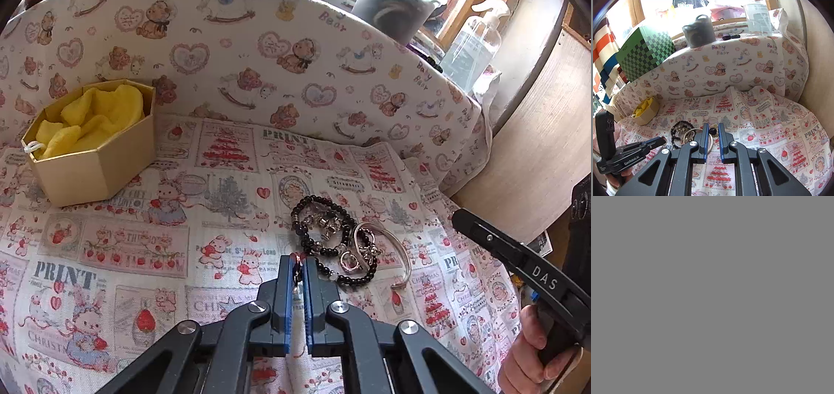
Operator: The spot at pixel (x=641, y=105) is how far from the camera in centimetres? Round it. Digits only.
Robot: 32
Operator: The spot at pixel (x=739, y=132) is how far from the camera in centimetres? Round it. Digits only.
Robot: 17
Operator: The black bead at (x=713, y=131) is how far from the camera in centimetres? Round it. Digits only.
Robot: 11
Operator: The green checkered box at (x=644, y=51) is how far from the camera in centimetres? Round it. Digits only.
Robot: 16
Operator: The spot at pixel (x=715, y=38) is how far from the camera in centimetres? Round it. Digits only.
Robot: 23
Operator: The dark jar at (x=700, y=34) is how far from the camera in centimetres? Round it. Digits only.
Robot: 18
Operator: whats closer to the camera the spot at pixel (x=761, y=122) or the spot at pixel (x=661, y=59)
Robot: spot at pixel (x=761, y=122)
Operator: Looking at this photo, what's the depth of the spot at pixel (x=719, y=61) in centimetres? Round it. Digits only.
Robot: 21
